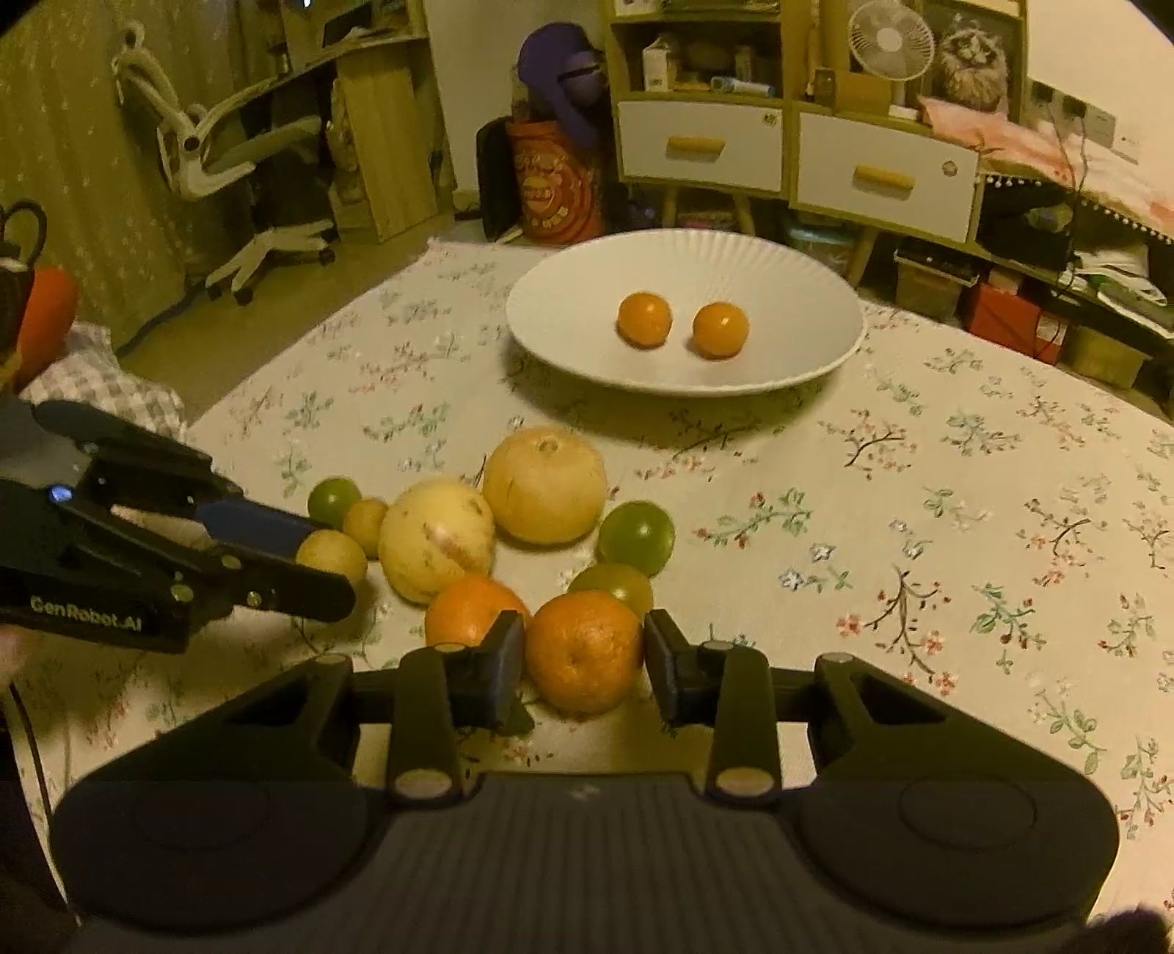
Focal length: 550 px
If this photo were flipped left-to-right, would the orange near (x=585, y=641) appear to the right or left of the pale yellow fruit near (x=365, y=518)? Left.
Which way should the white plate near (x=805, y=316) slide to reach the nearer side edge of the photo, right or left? Right.
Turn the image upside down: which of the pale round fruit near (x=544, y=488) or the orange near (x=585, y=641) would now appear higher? The orange.
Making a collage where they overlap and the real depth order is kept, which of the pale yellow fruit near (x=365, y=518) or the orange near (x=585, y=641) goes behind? The pale yellow fruit.
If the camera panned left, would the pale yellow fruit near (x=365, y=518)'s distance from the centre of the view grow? No.
